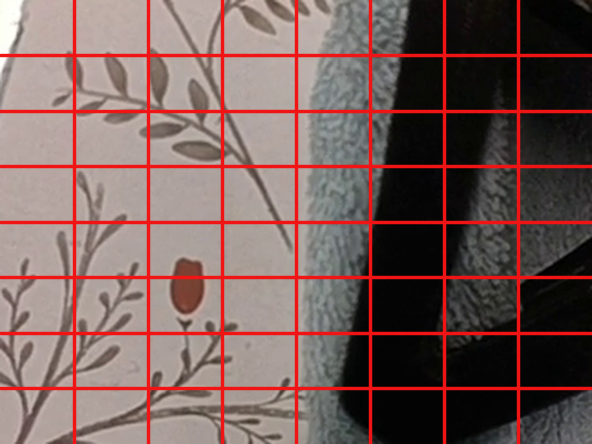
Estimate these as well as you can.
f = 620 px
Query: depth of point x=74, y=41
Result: About 9.6 cm
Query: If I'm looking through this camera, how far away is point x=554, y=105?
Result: About 9.7 cm
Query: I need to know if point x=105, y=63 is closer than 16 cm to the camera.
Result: Yes
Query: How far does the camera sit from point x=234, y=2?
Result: About 9.9 cm
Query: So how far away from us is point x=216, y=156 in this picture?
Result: About 9.8 cm
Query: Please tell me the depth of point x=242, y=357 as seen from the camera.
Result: About 9.8 cm
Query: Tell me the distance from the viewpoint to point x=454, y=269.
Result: About 7.0 cm
